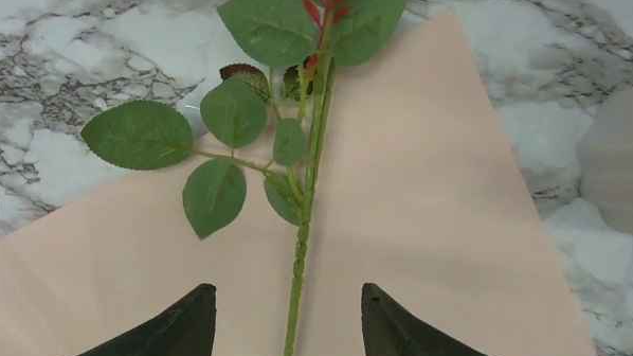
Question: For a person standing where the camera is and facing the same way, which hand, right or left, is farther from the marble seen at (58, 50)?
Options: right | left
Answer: right

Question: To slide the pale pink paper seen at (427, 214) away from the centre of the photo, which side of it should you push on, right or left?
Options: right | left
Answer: left

